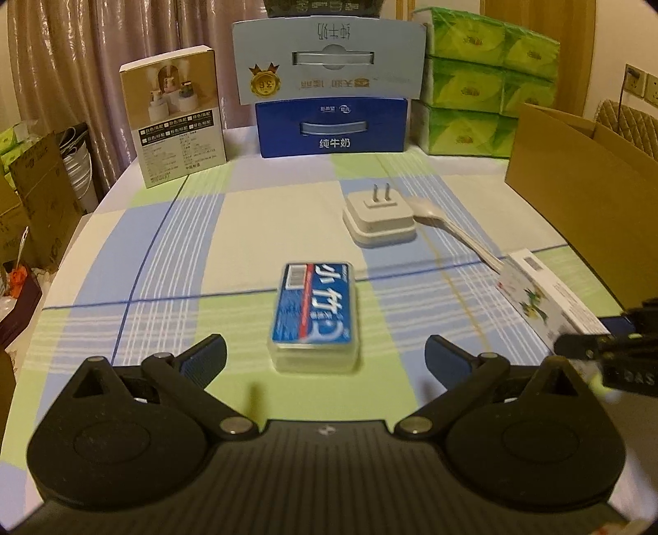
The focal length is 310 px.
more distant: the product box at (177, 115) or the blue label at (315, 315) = The product box
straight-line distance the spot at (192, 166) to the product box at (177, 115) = 8.4 centimetres
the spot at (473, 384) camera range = 7.5 centimetres
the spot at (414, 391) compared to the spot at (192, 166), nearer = The spot at (414, 391)
